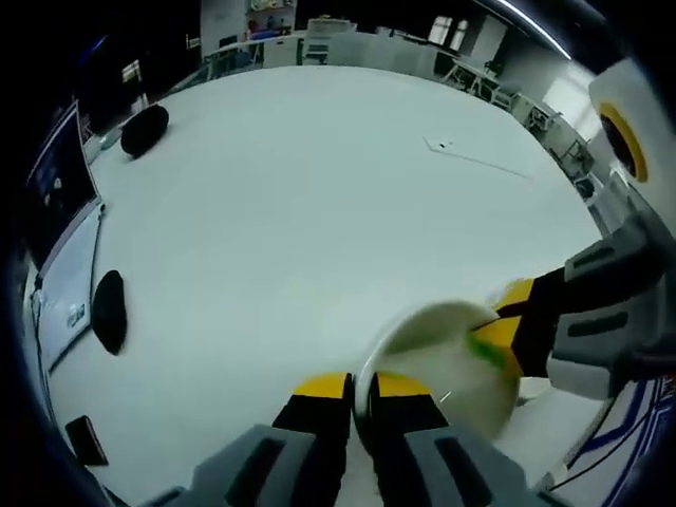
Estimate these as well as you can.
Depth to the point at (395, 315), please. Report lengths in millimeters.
About 204 mm
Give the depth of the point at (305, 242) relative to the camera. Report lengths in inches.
About 8.8 in
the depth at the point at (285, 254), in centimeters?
About 21.4 cm
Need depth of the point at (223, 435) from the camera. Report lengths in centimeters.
About 13.1 cm
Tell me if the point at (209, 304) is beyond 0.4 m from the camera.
No
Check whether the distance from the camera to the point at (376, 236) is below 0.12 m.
No
